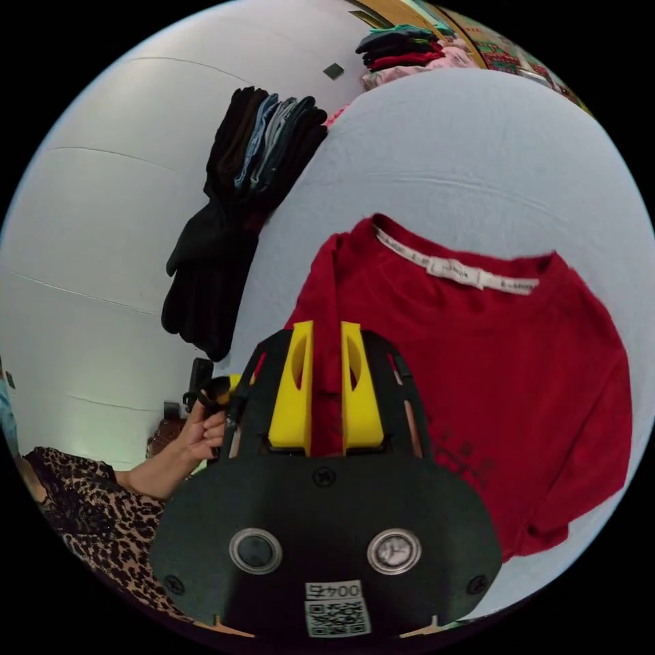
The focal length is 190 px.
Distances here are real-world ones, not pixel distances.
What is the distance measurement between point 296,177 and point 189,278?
0.45 meters

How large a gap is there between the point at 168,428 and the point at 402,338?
132.9 cm

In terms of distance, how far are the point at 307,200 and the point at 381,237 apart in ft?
0.98

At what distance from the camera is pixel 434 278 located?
7.62 inches

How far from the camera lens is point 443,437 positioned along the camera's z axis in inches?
6.34

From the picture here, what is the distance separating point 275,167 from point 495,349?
0.68 meters

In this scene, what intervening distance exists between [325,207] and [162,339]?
0.96 metres

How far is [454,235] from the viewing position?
7.26 inches

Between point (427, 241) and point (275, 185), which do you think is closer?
point (427, 241)

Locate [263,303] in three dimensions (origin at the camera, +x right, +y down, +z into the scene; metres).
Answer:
(-0.165, -0.077, 0.456)

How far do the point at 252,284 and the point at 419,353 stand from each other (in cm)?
50.1

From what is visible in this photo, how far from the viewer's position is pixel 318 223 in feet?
1.20

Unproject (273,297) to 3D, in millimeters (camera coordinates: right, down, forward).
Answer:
(-132, -86, 431)

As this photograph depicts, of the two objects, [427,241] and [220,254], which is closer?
[427,241]

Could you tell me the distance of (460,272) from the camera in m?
0.17

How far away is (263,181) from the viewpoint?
0.45 metres

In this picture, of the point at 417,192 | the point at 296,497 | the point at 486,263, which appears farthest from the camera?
the point at 417,192

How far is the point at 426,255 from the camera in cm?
20.1

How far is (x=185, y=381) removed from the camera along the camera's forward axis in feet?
2.97

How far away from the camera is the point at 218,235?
0.45m

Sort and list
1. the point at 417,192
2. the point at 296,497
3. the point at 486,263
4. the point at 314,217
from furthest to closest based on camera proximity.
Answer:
the point at 314,217 → the point at 417,192 → the point at 486,263 → the point at 296,497

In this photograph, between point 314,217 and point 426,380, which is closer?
point 426,380

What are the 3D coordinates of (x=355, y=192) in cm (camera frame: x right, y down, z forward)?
(4.8, -27.5, 31.0)
